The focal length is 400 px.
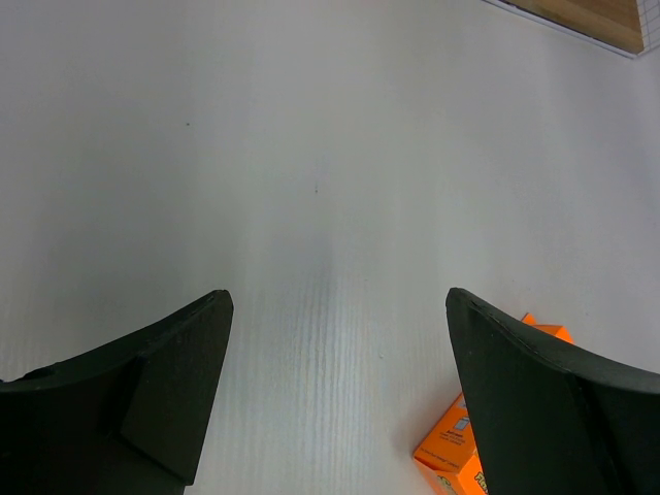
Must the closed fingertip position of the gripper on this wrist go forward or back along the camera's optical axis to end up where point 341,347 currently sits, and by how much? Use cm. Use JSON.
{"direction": "forward", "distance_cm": 10.2}

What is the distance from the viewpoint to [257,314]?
0.763 ft

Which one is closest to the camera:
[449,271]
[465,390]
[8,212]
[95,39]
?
[465,390]

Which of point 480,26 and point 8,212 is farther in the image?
point 480,26

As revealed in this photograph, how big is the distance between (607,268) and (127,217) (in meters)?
0.401

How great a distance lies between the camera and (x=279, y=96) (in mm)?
260

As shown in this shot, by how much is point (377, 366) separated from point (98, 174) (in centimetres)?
19.7

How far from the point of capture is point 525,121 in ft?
1.169

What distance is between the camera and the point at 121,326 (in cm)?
20.3

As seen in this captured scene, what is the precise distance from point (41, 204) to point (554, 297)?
0.364 meters

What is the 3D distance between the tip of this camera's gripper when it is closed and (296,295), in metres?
0.098

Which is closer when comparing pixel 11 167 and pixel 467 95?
pixel 11 167

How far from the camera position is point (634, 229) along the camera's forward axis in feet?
1.317

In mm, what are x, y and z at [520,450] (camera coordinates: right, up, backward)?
(40, -44, -87)

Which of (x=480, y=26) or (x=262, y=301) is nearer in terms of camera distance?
(x=262, y=301)

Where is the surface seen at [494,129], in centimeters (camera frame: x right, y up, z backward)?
(13.4, 10.0, -33.8)

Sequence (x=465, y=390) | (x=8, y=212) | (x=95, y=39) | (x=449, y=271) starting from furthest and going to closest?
(x=449, y=271)
(x=95, y=39)
(x=8, y=212)
(x=465, y=390)

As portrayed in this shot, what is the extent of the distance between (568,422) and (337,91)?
255mm

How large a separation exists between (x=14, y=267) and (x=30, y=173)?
47 mm

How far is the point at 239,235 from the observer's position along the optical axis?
0.235 m

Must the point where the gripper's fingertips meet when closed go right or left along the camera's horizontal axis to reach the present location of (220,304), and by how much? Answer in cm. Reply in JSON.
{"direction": "left", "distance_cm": 4.0}

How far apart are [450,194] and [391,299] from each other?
9.7 centimetres

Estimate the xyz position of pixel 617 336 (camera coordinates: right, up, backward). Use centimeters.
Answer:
(25.8, -8.1, -36.5)

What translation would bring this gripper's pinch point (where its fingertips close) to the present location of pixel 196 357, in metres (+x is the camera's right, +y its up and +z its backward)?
(-0.041, -0.012, 0.034)

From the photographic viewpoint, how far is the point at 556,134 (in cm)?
37.2

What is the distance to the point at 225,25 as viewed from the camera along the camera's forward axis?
25.1 centimetres

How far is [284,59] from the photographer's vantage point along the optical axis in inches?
10.43
